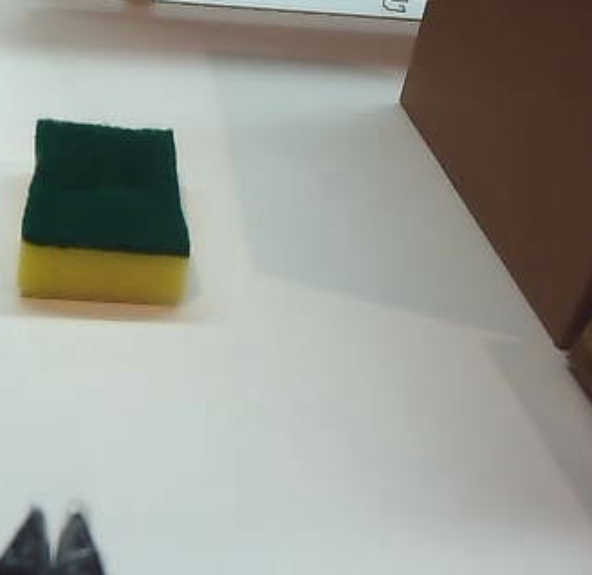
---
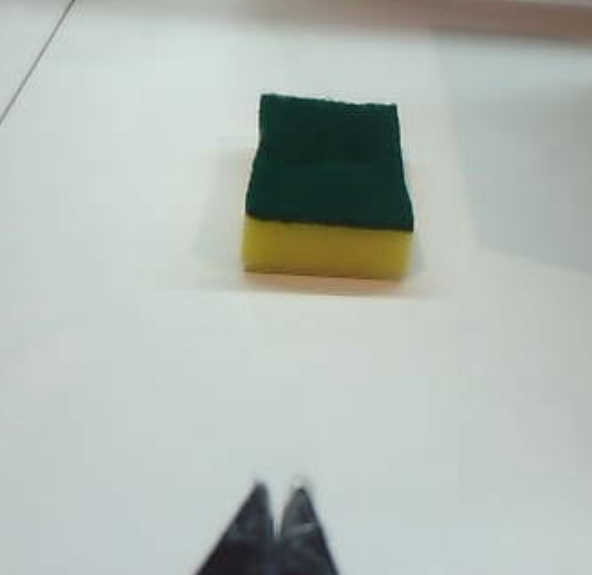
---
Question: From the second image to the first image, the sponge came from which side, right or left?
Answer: right

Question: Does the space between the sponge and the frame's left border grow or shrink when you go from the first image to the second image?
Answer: grow

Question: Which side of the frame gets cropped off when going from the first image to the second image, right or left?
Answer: right

